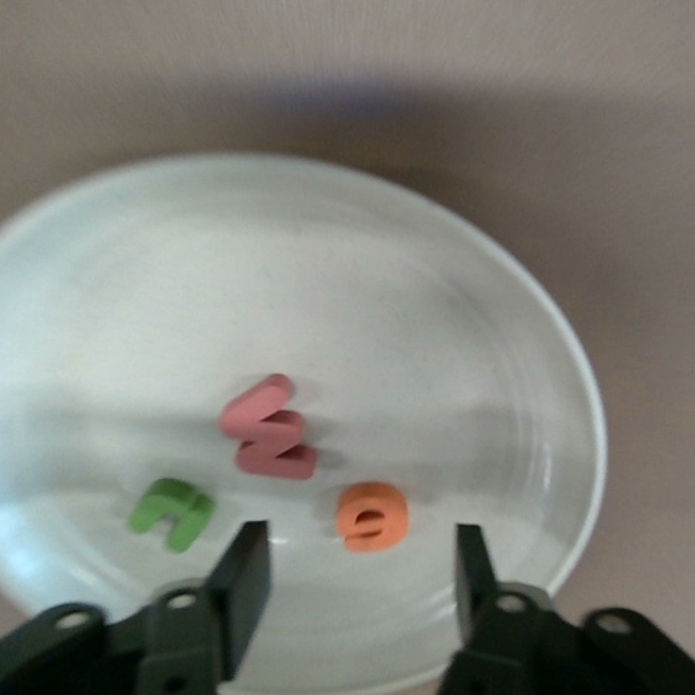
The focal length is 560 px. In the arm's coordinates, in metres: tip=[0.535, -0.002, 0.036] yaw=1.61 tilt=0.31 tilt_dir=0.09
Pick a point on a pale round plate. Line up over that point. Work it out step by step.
Pale round plate: at (158, 285)
Going straight down, the gripper lands at: (368, 493)
Error right in the picture ~ -0.058 m
Error up in the picture ~ 0.073 m
Picture right, in the arm's axes = (cos(yaw), sin(yaw)) = (cos(1.61), sin(1.61)) = (-0.039, 0.999)
Picture up, in the arm's axes = (-sin(yaw), cos(yaw)) = (-0.999, -0.039)
Move = error right * picture right + error up * picture up = -0.058 * (-0.039, 0.999) + 0.073 * (-0.999, -0.039) = (-0.071, -0.061) m
Goal = tip + move = (0.535, -0.002) + (-0.071, -0.061) = (0.464, -0.063) m
Length of the move = sqrt((-0.071)**2 + (-0.061)**2) = 0.094 m
Already lined up (within 0.02 m)? 0.094 >= 0.02, so no
